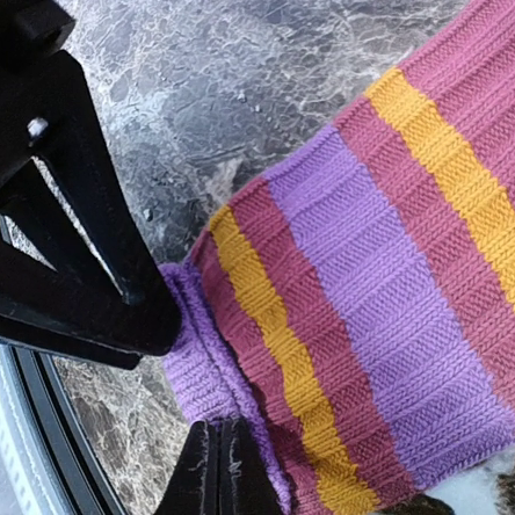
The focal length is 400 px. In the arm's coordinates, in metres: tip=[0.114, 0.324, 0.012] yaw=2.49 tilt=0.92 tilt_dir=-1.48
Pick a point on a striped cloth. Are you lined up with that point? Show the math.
Striped cloth: pixel (389, 300)
Going straight down, the gripper lands at: (218, 438)
Error right in the image: about 0.043 m
Error up in the image: about 0.034 m
Image right, in the arm's axes = (cos(yaw), sin(yaw)) = (cos(2.49), sin(2.49)) = (-0.795, 0.606)
Image up, in the arm's axes = (-sin(yaw), cos(yaw)) = (-0.606, -0.795)
Move = error right * image right + error up * image up = 0.043 * (-0.795, 0.606) + 0.034 * (-0.606, -0.795) = (-0.055, -0.001) m
Goal = tip + move = (0.114, 0.324) + (-0.055, -0.001) = (0.059, 0.323) m
Length of the move = sqrt((-0.055)^2 + (-0.001)^2) = 0.055 m
Lined up (within 0.02 m)? 0.055 >= 0.02, so no
